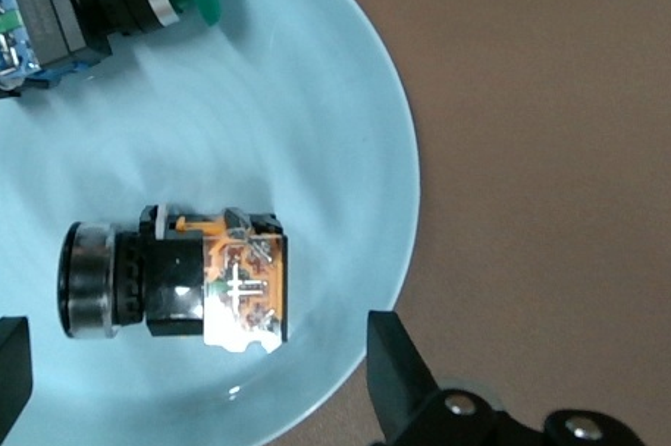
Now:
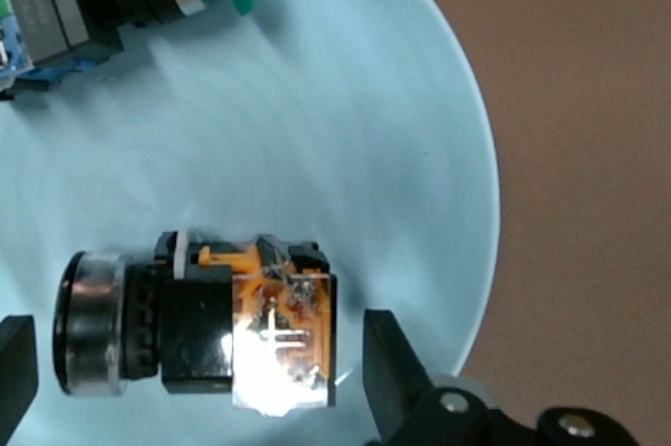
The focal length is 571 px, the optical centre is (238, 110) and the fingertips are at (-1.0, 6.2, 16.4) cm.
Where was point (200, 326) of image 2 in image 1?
[176, 278]
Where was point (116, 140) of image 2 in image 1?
[106, 129]
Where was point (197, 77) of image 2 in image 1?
[173, 76]
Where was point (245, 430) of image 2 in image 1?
[216, 371]
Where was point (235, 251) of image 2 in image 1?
[206, 220]
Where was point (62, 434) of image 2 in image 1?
[64, 378]
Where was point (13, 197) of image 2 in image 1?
[20, 178]
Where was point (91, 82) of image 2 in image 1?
[85, 82]
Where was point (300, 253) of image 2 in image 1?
[260, 221]
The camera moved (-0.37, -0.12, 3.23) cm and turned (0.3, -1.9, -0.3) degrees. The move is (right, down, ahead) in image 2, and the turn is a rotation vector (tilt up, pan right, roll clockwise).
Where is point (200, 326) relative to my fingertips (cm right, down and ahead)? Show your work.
Same point in image 1: (176, 278)
Lens distortion: small
Corrected for the turn = (176, 278) rotated by (-0.3, 1.9, 0.3) degrees = (194, 280)
Parallax in y = 280 - 326 = -46 px
Pixels from centre = 280 - 110 = 170 px
Depth = (focal length * move down - pixels from centre * move ahead) / parallax = (571 * (-0.12) - 170 * 3.23) / (-46) = (-68.52 - 549.1) / (-46) = -617.62 / (-46) = 13.4 cm
Right of the camera = (x - centre x) * depth / focal length = (200 - 238) * 13.4 / 571 = -0.9 cm
Down from the camera = (y - centre y) * depth / focal length = (326 - 110) * 13.4 / 571 = 5.1 cm
Offset = (right, down, depth) - fingertips = (-0.9, 5.1, 13.4) - (-1.0, 6.2, 16.4) = (0.1, -1.1, -3.0) cm
Between the fingers? maybe
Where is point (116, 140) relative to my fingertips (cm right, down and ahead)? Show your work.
Same point in image 1: (106, 129)
Lens distortion: small
Corrected for the turn = (106, 129) rotated by (-0.3, 1.9, 0.3) degrees = (126, 131)
Parallax in x = 126 - 116 = 10 px
Pixels from centre = 126 - 238 = -112 px
Depth = (focal length * move right - pixels from centre * move ahead) / parallax = (571 * (-0.37) - (-112) * 3.23) / 10 = (-211.27 - (-361.76)) / 10 = 150.49 / 10 = 15.0 cm
Right of the camera = (x - centre x) * depth / focal length = (116 - 238) * 15.0 / 571 = -3.2 cm
Down from the camera = (y - centre y) * depth / focal length = (140 - 110) * 15.0 / 571 = 0.8 cm
Offset = (right, down, depth) - fingertips = (-3.2, 0.8, 15.0) - (-1.0, 6.2, 16.4) = (-2.2, -5.4, -1.4) cm
Between the fingers? no
